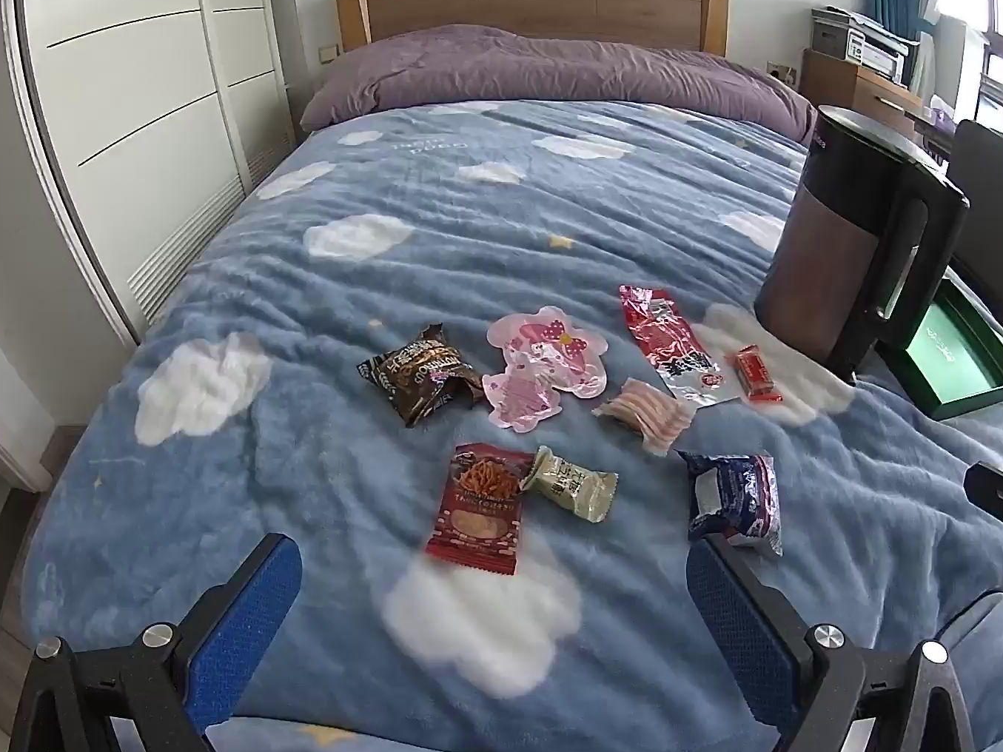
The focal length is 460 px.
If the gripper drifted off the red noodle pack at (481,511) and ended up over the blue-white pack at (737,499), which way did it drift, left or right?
right
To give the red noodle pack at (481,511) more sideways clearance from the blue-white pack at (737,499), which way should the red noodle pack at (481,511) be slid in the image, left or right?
left
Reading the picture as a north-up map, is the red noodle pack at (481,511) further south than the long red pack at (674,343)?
yes
